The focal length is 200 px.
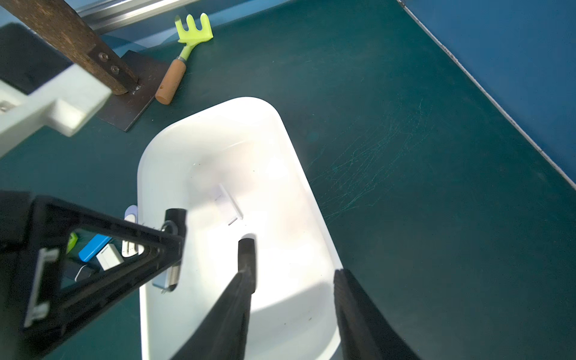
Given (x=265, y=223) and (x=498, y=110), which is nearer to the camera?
(x=265, y=223)

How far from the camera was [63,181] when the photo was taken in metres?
0.318

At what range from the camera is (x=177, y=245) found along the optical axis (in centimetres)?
14.3

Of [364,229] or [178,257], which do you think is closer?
[178,257]

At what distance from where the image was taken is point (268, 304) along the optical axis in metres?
0.216

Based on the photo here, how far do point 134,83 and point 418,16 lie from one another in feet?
1.861

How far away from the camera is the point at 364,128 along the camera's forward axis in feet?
0.942

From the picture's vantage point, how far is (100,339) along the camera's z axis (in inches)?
8.82

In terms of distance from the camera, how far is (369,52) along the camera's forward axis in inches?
13.54

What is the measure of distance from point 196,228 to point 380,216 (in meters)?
0.228

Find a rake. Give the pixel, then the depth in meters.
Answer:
(186,53), 0.395 meters

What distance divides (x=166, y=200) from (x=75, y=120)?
0.492 feet

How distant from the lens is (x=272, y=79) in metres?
0.348

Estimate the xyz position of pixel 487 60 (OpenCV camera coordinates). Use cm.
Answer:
(30.8, -16.1, 30.7)

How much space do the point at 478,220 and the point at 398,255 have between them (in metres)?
0.098

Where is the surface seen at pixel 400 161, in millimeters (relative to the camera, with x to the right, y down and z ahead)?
(148, -15, 262)

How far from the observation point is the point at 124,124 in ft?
1.143

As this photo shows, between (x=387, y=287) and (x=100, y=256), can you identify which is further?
(x=100, y=256)
